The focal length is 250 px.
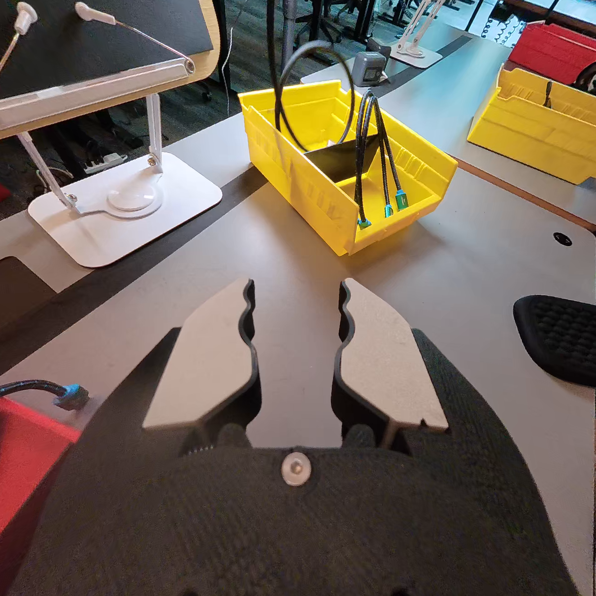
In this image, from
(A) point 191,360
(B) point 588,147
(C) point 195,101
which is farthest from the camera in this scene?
(C) point 195,101

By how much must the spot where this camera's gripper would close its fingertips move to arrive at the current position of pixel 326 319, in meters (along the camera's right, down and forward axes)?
(0.037, 0.038, 0.182)

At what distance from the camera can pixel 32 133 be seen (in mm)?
1448

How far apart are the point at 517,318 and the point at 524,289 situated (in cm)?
7.3

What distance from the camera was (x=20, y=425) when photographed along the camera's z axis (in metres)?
0.226

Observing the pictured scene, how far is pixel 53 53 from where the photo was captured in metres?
0.209

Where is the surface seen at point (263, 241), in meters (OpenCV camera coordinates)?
(-0.053, -0.086, 0.379)

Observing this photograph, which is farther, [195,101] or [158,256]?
[195,101]

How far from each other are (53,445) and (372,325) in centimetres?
30.2

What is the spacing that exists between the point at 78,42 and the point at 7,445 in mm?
356

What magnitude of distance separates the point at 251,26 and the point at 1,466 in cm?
425.3

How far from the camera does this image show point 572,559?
0.234m

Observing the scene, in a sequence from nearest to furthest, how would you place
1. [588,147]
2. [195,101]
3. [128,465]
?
[128,465]
[588,147]
[195,101]

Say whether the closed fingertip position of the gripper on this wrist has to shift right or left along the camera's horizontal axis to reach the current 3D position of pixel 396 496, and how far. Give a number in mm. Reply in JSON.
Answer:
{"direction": "right", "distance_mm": 19}

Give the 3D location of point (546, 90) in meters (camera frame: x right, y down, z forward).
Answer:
(0.599, -0.499, 0.602)

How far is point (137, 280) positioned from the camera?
1.039ft

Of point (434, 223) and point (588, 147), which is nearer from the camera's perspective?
point (434, 223)

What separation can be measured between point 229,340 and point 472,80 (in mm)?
1233

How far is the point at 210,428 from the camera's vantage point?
0.064 m

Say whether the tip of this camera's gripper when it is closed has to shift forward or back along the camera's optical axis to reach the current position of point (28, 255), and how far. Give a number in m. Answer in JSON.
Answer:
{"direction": "forward", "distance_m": 0.168}

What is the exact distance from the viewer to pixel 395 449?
0.063 m

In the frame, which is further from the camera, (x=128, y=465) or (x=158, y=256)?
(x=158, y=256)

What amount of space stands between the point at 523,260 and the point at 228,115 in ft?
7.013

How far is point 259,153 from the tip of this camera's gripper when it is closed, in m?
0.371

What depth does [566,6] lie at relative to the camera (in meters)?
1.744

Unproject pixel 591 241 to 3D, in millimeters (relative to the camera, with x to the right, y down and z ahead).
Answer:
(575, -111, 489)

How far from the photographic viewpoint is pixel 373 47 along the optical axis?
720mm
